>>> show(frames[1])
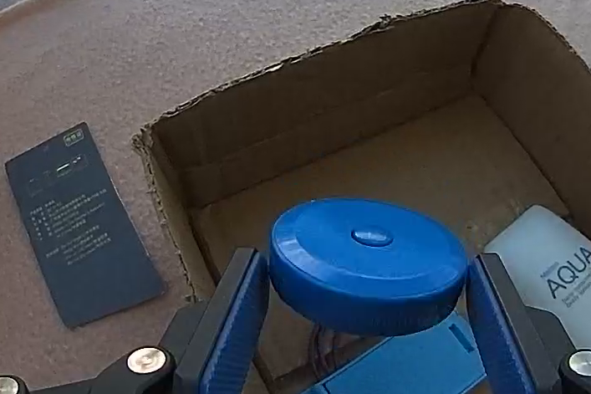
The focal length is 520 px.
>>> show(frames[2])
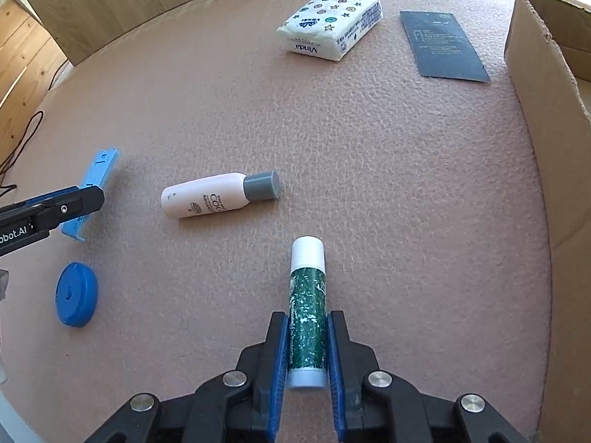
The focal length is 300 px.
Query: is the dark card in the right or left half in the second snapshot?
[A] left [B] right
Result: B
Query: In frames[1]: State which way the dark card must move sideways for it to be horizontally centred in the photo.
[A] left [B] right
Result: B
